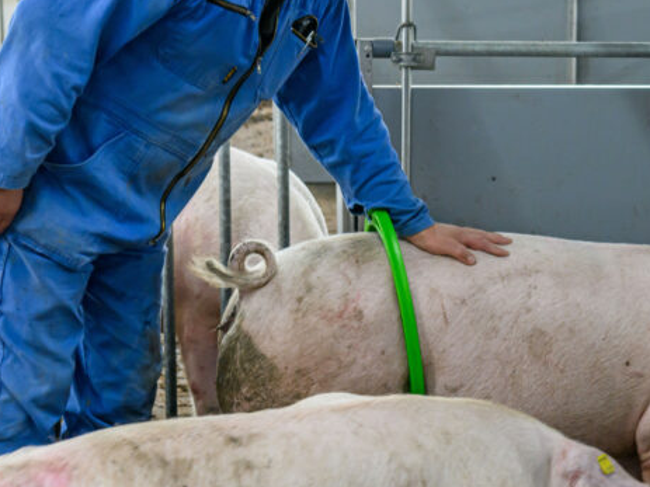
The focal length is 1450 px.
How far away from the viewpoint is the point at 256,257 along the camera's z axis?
366cm

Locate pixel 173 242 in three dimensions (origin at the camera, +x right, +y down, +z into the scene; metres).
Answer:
(-0.47, 0.00, 4.56)

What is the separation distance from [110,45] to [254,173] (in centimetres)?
185

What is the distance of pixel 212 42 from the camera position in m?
3.01

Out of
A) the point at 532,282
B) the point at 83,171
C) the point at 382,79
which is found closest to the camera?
the point at 83,171

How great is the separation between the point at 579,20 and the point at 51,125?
21.4 ft

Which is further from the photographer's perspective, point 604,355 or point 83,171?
point 604,355

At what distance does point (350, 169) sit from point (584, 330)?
2.35ft

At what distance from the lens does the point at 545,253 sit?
370cm

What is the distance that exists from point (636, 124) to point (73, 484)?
2.29m

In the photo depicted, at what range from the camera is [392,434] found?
8.42 feet

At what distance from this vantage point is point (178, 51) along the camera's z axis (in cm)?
301

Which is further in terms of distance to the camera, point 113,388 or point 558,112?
point 558,112

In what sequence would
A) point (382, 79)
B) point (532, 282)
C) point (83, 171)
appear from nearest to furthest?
point (83, 171) < point (532, 282) < point (382, 79)

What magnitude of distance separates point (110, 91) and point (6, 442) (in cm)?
78

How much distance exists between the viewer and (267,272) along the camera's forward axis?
3.54 meters

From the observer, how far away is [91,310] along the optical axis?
3.37m

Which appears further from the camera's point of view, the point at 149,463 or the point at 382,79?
the point at 382,79

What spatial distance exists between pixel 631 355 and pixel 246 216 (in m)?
1.46

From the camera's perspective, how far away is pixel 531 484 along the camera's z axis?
263cm

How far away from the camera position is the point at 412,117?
402cm

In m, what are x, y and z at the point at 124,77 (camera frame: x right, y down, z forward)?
(-0.41, -0.34, 3.02)

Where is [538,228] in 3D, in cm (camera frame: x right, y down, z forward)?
(61, -4, 410)
